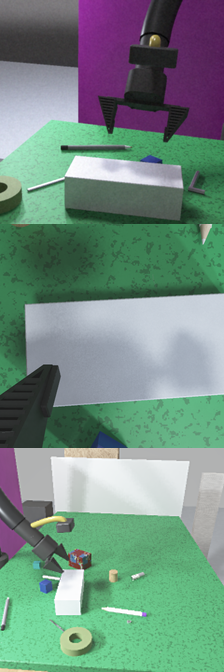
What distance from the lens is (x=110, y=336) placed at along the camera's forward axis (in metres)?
0.149

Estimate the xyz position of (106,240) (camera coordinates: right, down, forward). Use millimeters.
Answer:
(-5, -83, 208)

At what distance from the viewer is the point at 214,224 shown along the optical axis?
0.210 m

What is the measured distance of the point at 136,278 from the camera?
20.5 cm

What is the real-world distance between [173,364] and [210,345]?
0.027 m

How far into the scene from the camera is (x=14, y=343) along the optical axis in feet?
0.652

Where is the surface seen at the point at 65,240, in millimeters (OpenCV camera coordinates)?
(-40, -82, 208)

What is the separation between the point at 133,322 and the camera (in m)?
0.150

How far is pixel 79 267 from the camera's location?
205 mm

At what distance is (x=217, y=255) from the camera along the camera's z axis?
207mm

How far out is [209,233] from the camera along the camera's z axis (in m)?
0.209

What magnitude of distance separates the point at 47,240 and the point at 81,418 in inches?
6.02

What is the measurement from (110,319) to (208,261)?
0.117 metres

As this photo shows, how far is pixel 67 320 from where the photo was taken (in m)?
0.150

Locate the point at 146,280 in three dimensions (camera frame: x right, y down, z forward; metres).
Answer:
(0.030, -0.048, 0.204)
